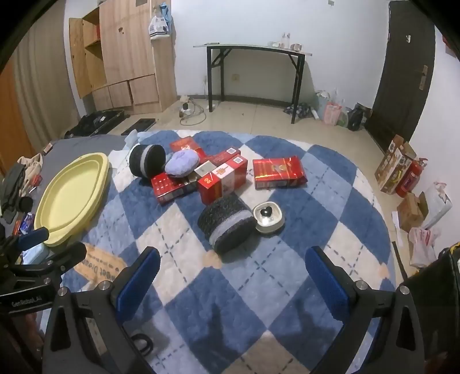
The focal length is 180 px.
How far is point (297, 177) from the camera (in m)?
0.317
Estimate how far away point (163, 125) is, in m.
1.530
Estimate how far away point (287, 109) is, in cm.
167.2
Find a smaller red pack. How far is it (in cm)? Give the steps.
Position in the image: (227, 177)
Opposite edges: (200, 194), (247, 166)
Size in the image = √((247 - 200)² + (194 - 166)²) = 55 px
Real size ≈ 9.6 cm
Depth = focal length · real size / size in the image = 180 · 9.6 / 55 = 31.4 cm
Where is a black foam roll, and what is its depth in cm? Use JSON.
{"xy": [147, 160], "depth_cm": 34.3}
